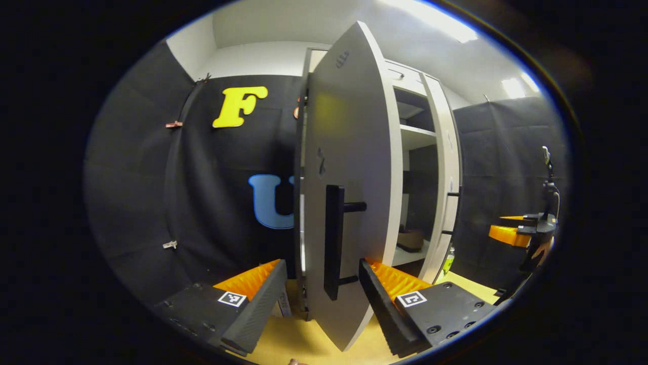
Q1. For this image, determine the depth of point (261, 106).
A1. 78.5 cm

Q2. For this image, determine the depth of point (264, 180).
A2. 82.8 cm

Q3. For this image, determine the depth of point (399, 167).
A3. 13.0 cm

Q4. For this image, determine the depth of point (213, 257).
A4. 70.6 cm

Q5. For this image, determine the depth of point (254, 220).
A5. 81.7 cm

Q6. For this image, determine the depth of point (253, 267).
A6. 81.2 cm

